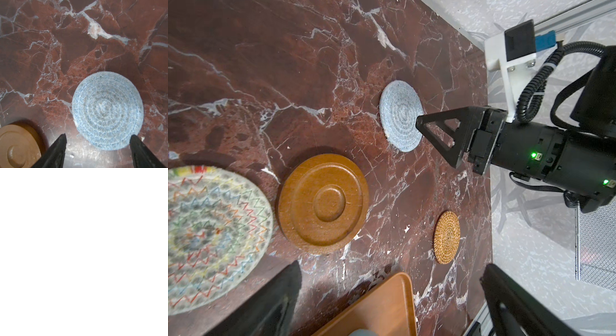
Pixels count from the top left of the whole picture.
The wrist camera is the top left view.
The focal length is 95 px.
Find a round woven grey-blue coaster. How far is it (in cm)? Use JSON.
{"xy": [107, 109], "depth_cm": 13.9}
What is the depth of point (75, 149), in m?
0.155
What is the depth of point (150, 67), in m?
0.132
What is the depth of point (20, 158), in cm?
17.1
